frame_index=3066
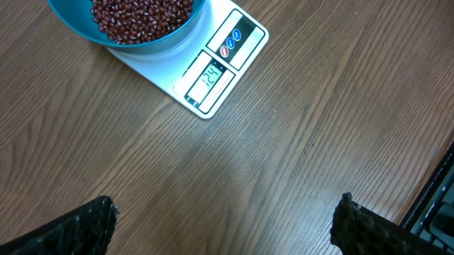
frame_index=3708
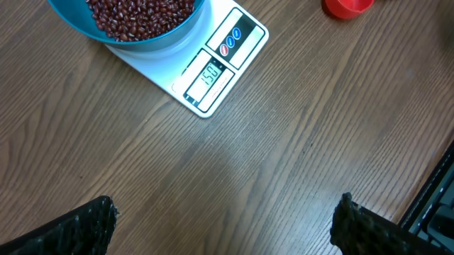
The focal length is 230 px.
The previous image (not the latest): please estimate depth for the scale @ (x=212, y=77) About 304 millimeters from the camera.
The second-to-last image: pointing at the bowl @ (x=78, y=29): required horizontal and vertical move About 145 millimeters left and 61 millimeters up.
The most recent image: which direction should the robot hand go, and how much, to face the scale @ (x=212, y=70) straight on 21 millimeters left and 7 millimeters up, then it's aligned.
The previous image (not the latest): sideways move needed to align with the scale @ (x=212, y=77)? My estimate is 21 millimeters left.
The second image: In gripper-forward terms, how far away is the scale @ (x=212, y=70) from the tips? Around 234 millimeters to go.
